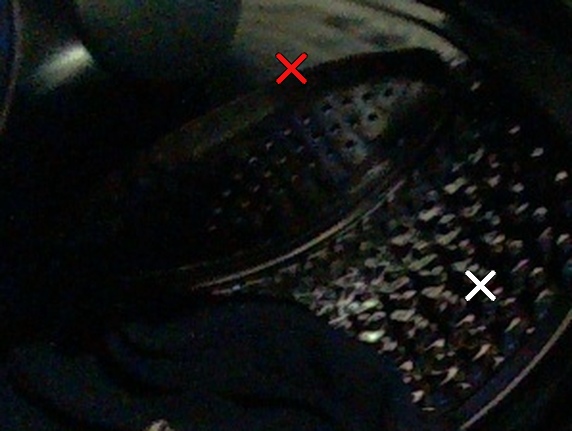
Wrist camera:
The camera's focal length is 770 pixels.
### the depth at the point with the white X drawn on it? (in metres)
0.569 m

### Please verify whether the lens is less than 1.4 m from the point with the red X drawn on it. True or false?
true

